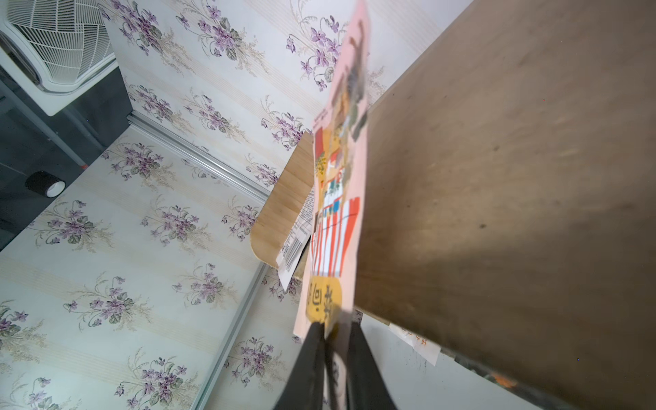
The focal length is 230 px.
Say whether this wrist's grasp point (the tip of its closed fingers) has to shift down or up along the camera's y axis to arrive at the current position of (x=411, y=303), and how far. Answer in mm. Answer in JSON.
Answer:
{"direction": "up", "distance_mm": 17}

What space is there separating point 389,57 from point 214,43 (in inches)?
13.13

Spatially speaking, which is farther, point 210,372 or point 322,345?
point 210,372

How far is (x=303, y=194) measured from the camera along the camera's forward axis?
14.20 inches

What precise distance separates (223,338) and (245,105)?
0.606m

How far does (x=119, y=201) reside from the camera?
25.40 inches

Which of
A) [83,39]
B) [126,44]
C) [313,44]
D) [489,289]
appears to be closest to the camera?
[489,289]

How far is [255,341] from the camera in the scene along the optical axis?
2.315 ft

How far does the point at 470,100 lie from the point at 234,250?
76.6 centimetres

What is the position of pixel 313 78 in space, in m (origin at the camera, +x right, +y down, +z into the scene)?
(-0.031, -0.216, 0.425)

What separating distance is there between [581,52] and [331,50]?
0.366m

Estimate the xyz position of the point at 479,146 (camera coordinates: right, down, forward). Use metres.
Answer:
(0.059, -0.021, 0.090)

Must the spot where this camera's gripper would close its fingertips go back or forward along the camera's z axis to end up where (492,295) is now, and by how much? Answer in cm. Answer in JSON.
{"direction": "back", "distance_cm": 3.5}

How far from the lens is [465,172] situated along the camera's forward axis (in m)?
0.090

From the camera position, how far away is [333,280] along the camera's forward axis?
95 mm

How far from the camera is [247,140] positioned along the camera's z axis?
0.632 meters

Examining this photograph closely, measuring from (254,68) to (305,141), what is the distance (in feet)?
0.669

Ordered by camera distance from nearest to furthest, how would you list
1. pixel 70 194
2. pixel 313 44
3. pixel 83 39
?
pixel 313 44
pixel 70 194
pixel 83 39

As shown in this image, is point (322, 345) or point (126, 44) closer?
point (322, 345)

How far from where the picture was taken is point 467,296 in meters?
0.066

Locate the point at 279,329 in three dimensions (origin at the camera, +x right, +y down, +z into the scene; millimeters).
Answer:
(-164, 380, 743)

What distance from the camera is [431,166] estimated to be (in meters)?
0.113

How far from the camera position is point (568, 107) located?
6.6cm

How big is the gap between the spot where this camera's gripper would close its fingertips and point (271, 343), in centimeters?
74.8

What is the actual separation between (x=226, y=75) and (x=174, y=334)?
0.633m

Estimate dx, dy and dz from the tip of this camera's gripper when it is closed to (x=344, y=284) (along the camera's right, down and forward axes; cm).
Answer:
(0.5, -2.2, -0.9)

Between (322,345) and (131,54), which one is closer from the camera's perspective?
(322,345)
